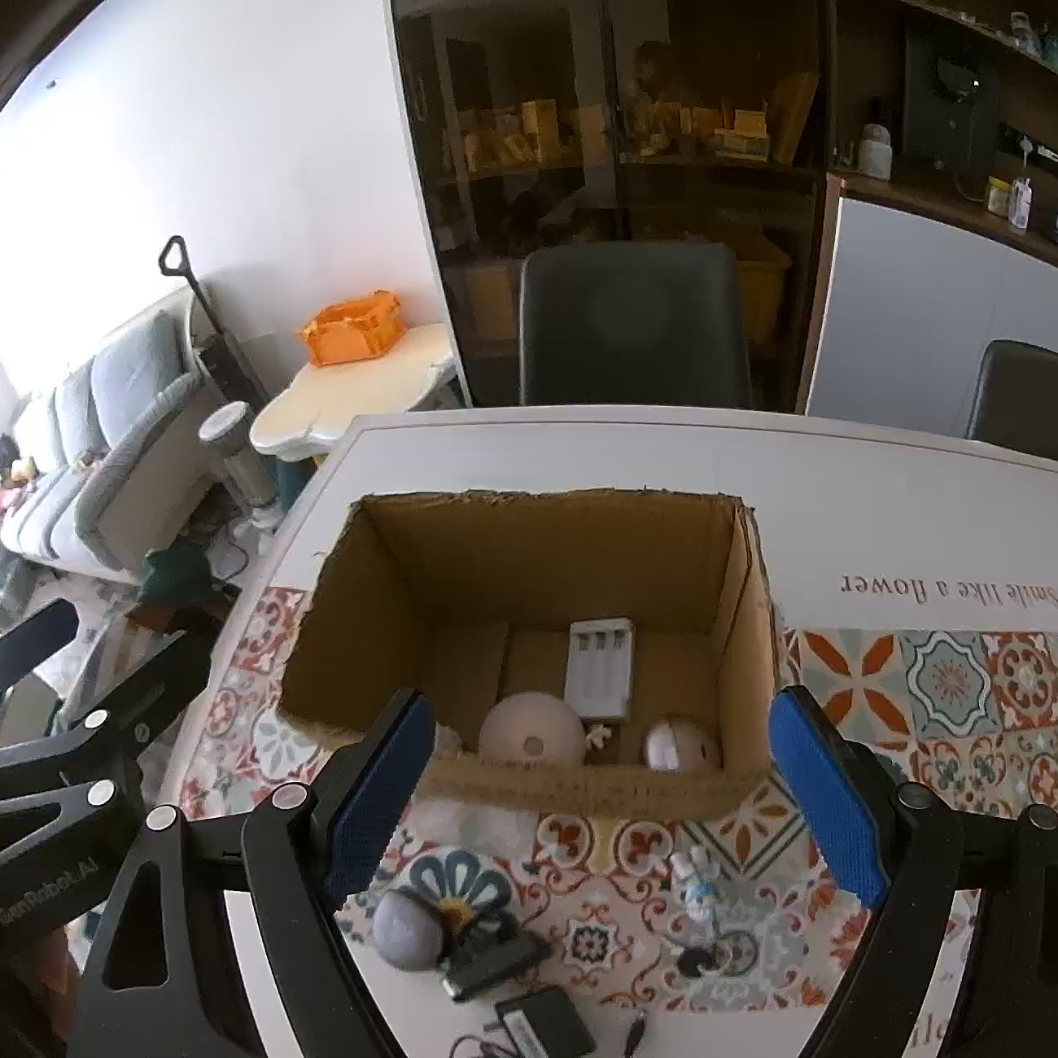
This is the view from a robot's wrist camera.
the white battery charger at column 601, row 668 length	74 millimeters.
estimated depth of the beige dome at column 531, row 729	301 millimeters.
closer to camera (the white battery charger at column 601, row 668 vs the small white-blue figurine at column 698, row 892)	The small white-blue figurine.
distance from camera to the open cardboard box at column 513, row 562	319 millimeters.
